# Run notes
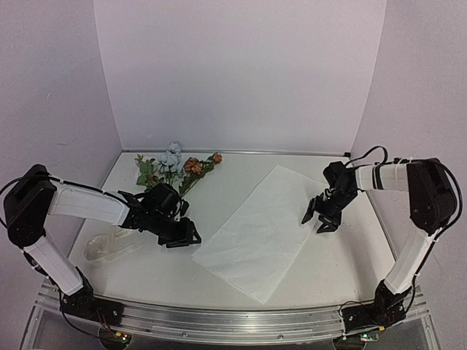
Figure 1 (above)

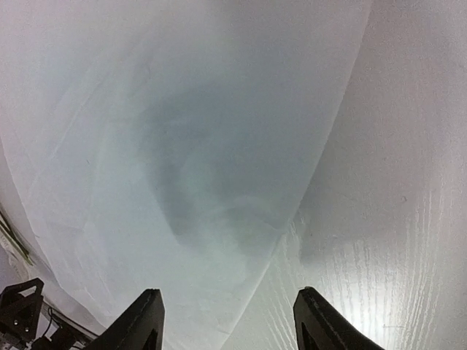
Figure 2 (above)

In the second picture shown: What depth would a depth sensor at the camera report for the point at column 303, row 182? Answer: Its depth is about 91 millimetres.
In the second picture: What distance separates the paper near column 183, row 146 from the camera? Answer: Estimated at 103 millimetres.
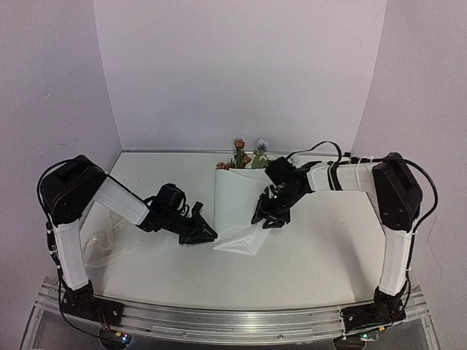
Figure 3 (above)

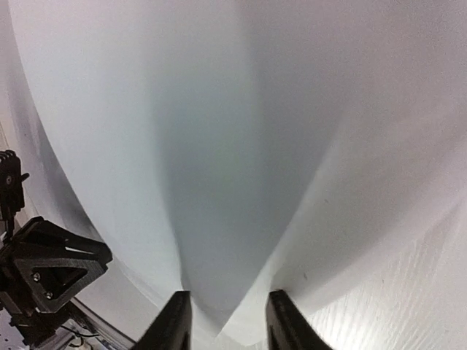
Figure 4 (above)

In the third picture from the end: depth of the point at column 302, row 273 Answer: Approximately 112 millimetres.
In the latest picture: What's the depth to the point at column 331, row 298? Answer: 111 millimetres.
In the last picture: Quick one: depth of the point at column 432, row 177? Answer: It's 70 millimetres away.
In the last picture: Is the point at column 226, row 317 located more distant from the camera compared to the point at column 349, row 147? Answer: Yes.
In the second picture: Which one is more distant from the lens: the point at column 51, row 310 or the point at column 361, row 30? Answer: The point at column 51, row 310 is deeper.
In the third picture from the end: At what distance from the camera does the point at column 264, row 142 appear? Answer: The depth is 89 millimetres.
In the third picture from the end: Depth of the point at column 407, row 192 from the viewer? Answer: I'd say 76 millimetres.
